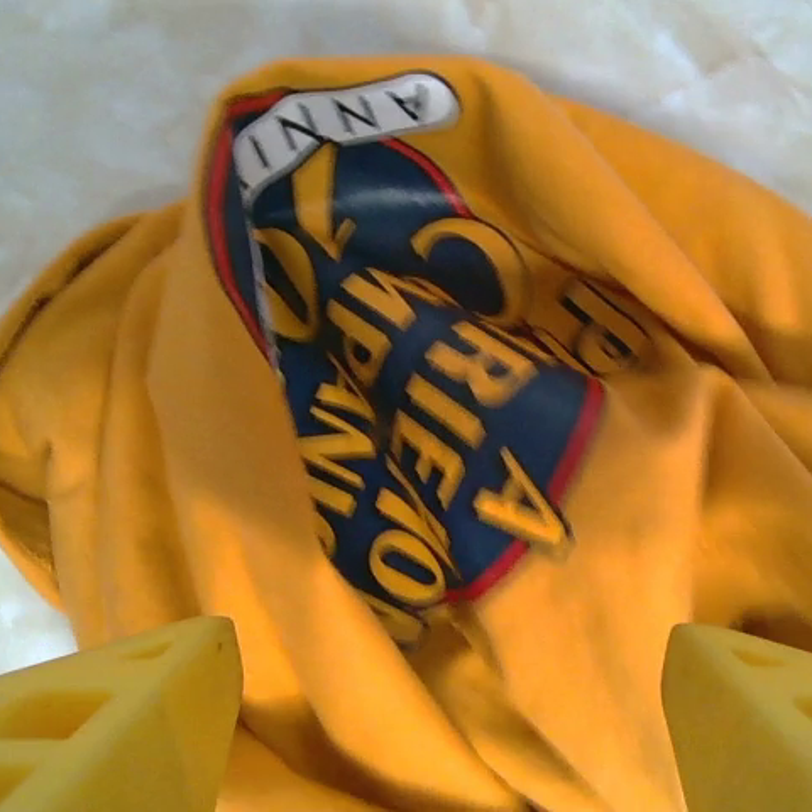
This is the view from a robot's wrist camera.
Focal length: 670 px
how far ahead of the gripper tips is the dark emblem @ (410, 374) along its axis
Report lengths in mm. Digits only.
Answer: 88
What's the distance from my viewpoint to the crumpled t-shirt @ (729, 425), in mm? Digits only.
Answer: 153
Based on the wrist camera, what up or down move of the end effector aligns it with the crumpled t-shirt @ (729, 425), in mm?
Answer: up 2
In the wrist view, how should the gripper be shifted to sit in line with the dark emblem @ (410, 374), in mm?
Answer: left 11, up 6
Lateral offset direction of the crumpled t-shirt @ (729, 425) relative to the TCP: left or right?
Answer: right
